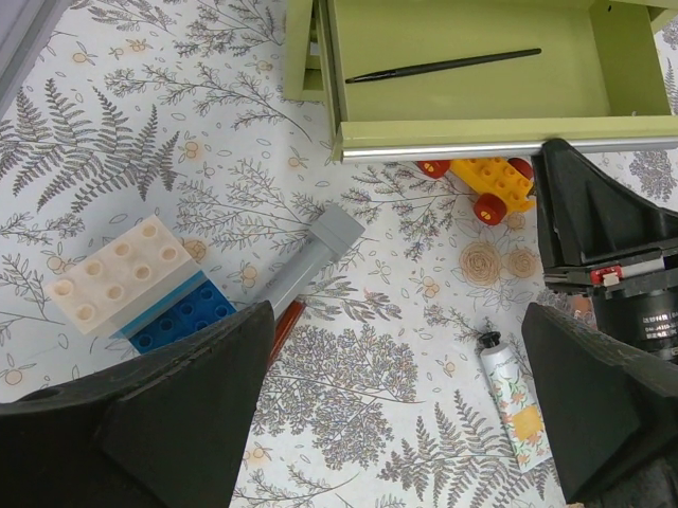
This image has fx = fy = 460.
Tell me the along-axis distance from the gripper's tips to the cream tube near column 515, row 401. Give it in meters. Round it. 0.06 meters
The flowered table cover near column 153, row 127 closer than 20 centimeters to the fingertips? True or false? false
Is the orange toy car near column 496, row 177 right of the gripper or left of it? right
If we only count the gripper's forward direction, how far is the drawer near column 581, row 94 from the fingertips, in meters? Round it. 0.25 meters
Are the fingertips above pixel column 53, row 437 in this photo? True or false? true
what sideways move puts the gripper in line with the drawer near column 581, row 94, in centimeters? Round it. right 14 centimeters
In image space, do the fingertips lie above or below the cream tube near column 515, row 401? above
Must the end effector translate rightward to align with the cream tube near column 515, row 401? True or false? true
